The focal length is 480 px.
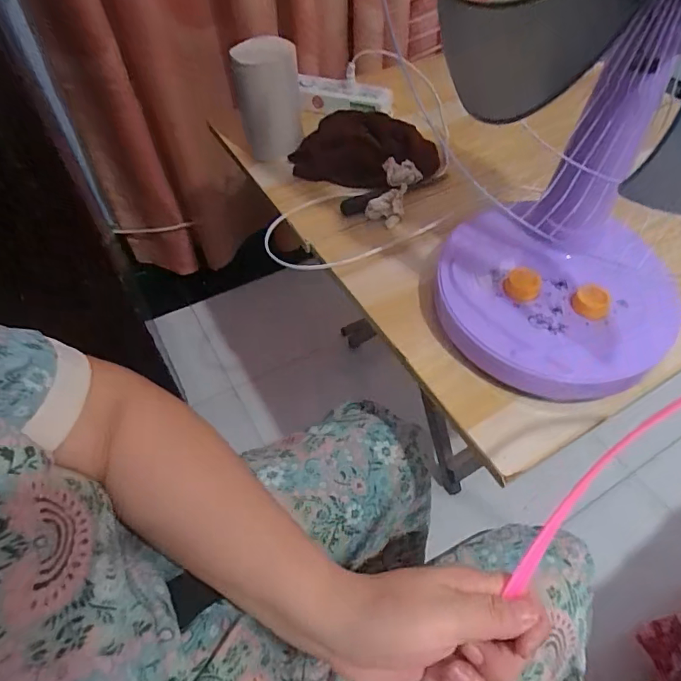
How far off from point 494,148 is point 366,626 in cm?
61.5

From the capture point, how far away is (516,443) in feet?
1.343

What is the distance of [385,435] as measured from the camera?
0.544 metres

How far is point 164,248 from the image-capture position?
1188 millimetres

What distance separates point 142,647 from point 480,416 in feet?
0.997

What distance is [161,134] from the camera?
1.004 m

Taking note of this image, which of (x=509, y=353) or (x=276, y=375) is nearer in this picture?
(x=509, y=353)

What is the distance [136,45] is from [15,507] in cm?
91.1

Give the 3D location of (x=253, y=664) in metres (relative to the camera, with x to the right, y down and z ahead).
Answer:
(-0.056, 0.210, 0.313)

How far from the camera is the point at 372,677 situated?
0.263 m

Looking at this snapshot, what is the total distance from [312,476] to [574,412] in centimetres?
25.8

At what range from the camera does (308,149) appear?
0.683 meters

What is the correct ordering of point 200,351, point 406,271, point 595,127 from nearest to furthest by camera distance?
point 595,127
point 406,271
point 200,351

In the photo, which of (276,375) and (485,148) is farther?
(276,375)

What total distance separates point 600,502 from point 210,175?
102.9cm

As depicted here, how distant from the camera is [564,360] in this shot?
413mm

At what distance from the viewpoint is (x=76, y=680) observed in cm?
21.5

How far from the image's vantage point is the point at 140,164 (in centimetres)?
104.1

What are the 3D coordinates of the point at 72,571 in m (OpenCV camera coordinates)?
(-0.131, 0.114, 0.241)

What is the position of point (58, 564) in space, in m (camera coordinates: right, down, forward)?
(-0.134, 0.106, 0.234)

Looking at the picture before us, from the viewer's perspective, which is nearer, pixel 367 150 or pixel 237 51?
pixel 237 51

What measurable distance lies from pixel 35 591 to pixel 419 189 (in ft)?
1.869

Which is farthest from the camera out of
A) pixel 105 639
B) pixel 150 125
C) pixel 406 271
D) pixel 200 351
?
pixel 200 351
